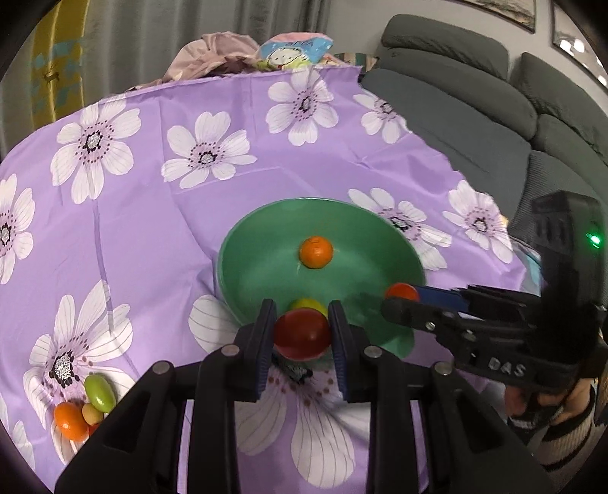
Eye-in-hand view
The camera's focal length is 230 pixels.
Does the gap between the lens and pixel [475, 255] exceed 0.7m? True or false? False
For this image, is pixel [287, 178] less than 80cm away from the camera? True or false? True
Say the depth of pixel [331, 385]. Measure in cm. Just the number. 20.1
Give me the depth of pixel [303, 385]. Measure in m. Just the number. 0.194
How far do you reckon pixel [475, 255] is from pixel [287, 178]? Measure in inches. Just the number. 17.3
